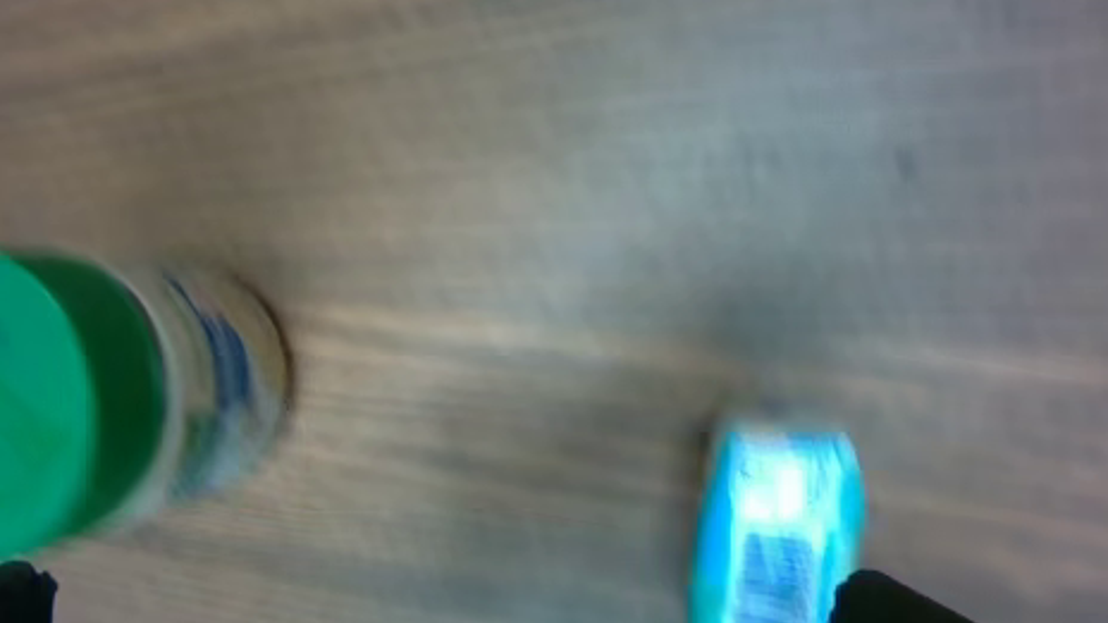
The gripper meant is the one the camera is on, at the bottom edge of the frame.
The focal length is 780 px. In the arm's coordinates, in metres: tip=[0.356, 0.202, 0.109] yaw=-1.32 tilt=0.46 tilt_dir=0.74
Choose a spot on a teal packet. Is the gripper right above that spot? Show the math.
Teal packet: pixel (784, 502)
Where the gripper would land: (560, 443)
Error right in the image: about 0.048 m
Error up in the image: about 0.000 m
Image right, in the arm's axes = (cos(yaw), sin(yaw)) = (cos(-1.32), sin(-1.32)) = (0.248, -0.969)
Image up, in the arm's axes = (-sin(yaw), cos(yaw)) = (0.969, 0.248)
Move = error right * image right + error up * image up = 0.048 * (0.248, -0.969) + 0.000 * (0.969, 0.248) = (0.012, -0.047) m
Target = tip + move = (0.356, 0.202) + (0.012, -0.047) = (0.368, 0.155) m
Length of the move = sqrt(0.012^2 + (-0.047)^2) = 0.049 m
Lined up (within 0.02 m)? 0.049 >= 0.02, so no
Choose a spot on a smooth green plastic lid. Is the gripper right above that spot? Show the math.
Smooth green plastic lid: pixel (3, 375)
Where the gripper would land: (560, 443)
Error right in the image: about -0.102 m
Error up in the image: about 0.022 m
Image right, in the arm's axes = (cos(yaw), sin(yaw)) = (cos(-1.32), sin(-1.32)) = (0.248, -0.969)
Image up, in the arm's axes = (-sin(yaw), cos(yaw)) = (0.969, 0.248)
Move = error right * image right + error up * image up = -0.102 * (0.248, -0.969) + 0.022 * (0.969, 0.248) = (-0.004, 0.104) m
Target = tip + move = (0.356, 0.202) + (-0.004, 0.104) = (0.352, 0.306) m
Length of the move = sqrt((-0.004)^2 + 0.104^2) = 0.104 m
Lined up (within 0.02 m)? 0.104 >= 0.02, so no
